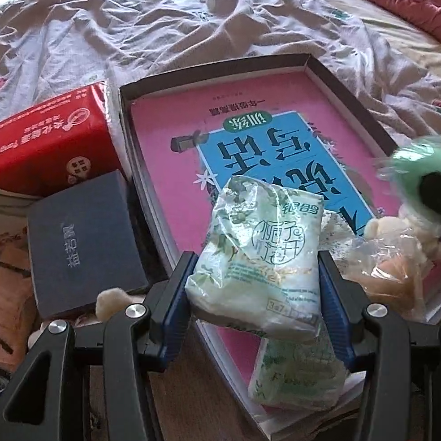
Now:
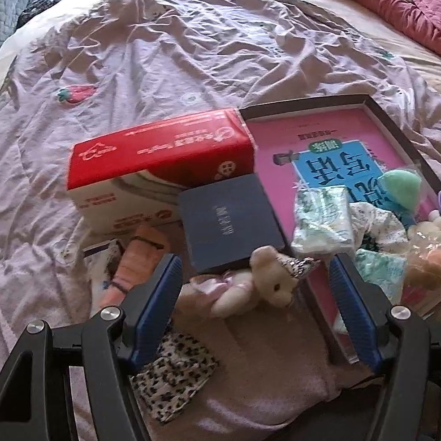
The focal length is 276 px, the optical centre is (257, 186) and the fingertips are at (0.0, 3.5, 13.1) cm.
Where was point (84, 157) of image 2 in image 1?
out of view
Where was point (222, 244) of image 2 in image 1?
[68, 280]
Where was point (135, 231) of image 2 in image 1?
[0, 255]
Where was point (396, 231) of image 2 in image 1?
[344, 240]
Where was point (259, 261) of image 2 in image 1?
[105, 310]
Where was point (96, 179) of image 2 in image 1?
out of view
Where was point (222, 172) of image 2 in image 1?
[74, 172]
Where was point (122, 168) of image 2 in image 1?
out of view
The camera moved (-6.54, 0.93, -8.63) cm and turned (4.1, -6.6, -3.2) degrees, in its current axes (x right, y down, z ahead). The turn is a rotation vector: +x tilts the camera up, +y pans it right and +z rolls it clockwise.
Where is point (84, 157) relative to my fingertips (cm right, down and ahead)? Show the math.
In image 1: out of view, so can't triangulate
Estimated depth ≈ 22.1 cm
Right of the camera ≈ -16.2 cm
Down from the camera ≈ -2.7 cm
Offset = (right, down, depth) − fingertips = (-16.2, -2.7, 22.1) − (0.0, 3.5, 13.1) = (-16.2, -6.2, 9.0) cm
Between the fingers? no
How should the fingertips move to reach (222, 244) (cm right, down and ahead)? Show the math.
In image 1: (68, 280)
Lens distortion: too large to triangulate
Estimated depth ≈ 21.2 cm
Right of the camera = (x − centre x) × depth / focal length = (222 − 257) × 21.2 / 276 = -2.7 cm
Down from the camera = (y − centre y) × depth / focal length = (244 − 186) × 21.2 / 276 = 4.5 cm
Offset = (right, down, depth) − fingertips = (-2.7, 4.5, 21.2) − (0.0, 3.5, 13.1) = (-2.7, 1.0, 8.1) cm
Between the fingers? no
